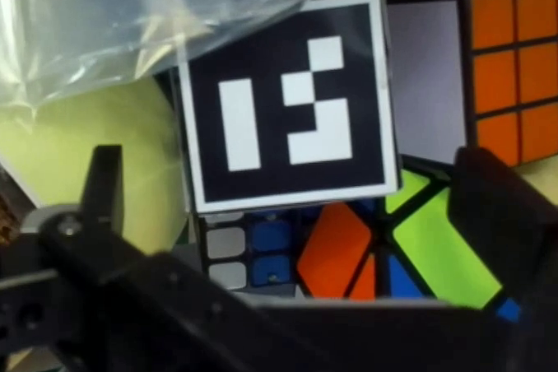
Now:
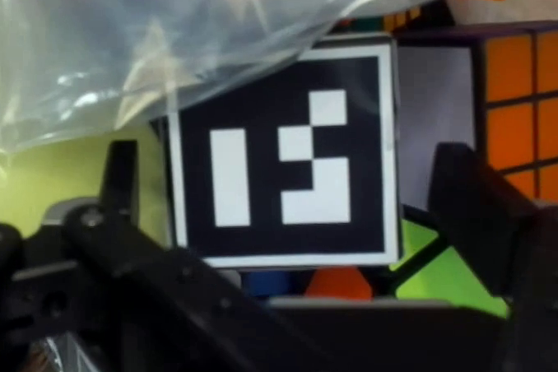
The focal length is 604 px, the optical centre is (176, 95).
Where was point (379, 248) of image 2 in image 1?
[380, 179]
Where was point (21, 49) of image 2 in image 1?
[44, 8]
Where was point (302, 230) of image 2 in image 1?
[308, 168]
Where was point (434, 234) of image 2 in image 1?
[429, 180]
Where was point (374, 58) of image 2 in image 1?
[366, 5]
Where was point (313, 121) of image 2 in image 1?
[313, 67]
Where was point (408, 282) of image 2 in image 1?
[404, 223]
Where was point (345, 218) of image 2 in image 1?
[347, 154]
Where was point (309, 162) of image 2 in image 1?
[311, 105]
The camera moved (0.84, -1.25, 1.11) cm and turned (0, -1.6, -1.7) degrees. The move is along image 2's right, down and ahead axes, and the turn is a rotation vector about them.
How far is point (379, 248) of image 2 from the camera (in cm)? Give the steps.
In image 1: (380, 179)
Lens distortion: small
Without the rotation = (380, 179) rotated by (0, 1.6, 1.7) degrees = (396, 186)
Parallax in y = 186 − 248 = -62 px
Pixels from centre = 186 − 95 = 91 px
Depth = (focal length × move down − pixels from centre × move ahead) ÷ parallax = (604 × (-1.25) − 91 × 1.11) ÷ (-62) = (-755 − 101.01) ÷ (-62) = -856.01 ÷ (-62) = 13.8 cm
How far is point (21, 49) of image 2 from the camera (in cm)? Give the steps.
In image 1: (44, 8)
Lens distortion: small
Without the rotation = (44, 8) rotated by (0, 1.6, 1.7) degrees = (64, 5)
Parallax in y = 5 − 49 = -44 px
Pixels from centre = 5 − 95 = -90 px
Depth = (focal length × move down − pixels from centre × move ahead) ÷ parallax = (604 × (-1.25) − (-90) × 1.11) ÷ (-44) = (-755 − (-99.9)) ÷ (-44) = -655.1 ÷ (-44) = 14.9 cm
